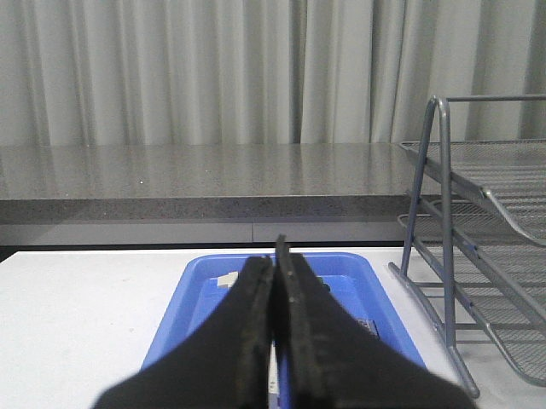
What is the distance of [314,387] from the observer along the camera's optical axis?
6.3 centimetres

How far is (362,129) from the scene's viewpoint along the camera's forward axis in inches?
53.07

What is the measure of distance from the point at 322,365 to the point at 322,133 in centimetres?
134.2

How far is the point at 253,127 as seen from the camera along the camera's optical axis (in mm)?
1348

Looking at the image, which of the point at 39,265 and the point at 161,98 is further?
the point at 161,98

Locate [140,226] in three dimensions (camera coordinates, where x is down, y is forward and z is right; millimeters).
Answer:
(72, 738, -235)

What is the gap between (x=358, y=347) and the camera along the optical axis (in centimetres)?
7.1

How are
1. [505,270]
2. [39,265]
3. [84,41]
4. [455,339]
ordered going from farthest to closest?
[84,41]
[39,265]
[455,339]
[505,270]

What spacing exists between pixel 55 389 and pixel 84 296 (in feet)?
0.61

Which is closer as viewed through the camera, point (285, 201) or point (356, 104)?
point (285, 201)

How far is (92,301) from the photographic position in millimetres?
574

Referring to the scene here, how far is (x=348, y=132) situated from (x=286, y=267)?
1.28 m

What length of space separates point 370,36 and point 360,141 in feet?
1.05

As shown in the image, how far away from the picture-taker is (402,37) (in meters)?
1.28

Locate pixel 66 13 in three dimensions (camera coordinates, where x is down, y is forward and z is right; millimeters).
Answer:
(-507, 1240, -610)

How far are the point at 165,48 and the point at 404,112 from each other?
77.2 centimetres

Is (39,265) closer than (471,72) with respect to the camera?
Yes

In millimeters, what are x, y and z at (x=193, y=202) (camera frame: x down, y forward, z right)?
(29, 725, -140)

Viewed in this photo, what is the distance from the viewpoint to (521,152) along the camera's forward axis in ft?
2.11

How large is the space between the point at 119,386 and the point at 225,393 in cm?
1.6

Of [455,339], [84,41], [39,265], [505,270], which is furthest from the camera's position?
[84,41]

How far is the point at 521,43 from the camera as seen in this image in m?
1.27

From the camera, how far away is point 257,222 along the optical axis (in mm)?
737
